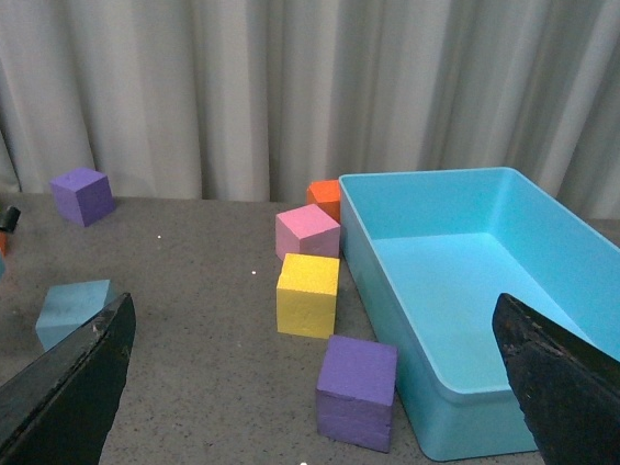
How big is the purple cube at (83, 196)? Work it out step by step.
True size ~ 8.1 cm
Opposite edges: (56, 205), (109, 188)
Size in pixels = sqrt((109 - 56)**2 + (205 - 188)**2) = 56 px
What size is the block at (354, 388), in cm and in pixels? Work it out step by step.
True size ~ 8.1 cm
Opposite edges: (350, 443), (359, 340)
Size in pixels = sqrt((359 - 350)**2 + (443 - 340)**2) = 103 px
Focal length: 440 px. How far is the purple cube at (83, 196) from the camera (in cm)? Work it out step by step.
Distance = focal length * true size / size in pixels = 440 * 8.1 / 56 = 63.6 cm
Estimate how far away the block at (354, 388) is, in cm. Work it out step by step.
Distance = focal length * true size / size in pixels = 440 * 8.1 / 103 = 34.6 cm
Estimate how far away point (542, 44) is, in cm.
58.4
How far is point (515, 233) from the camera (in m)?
0.562
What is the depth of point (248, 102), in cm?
62.4
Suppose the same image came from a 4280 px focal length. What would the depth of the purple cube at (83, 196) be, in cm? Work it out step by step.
Distance = focal length * true size / size in pixels = 4280 * 8.1 / 56 = 619.1 cm
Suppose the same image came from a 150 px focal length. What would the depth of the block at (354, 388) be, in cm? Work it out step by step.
Distance = focal length * true size / size in pixels = 150 * 8.1 / 103 = 11.8 cm
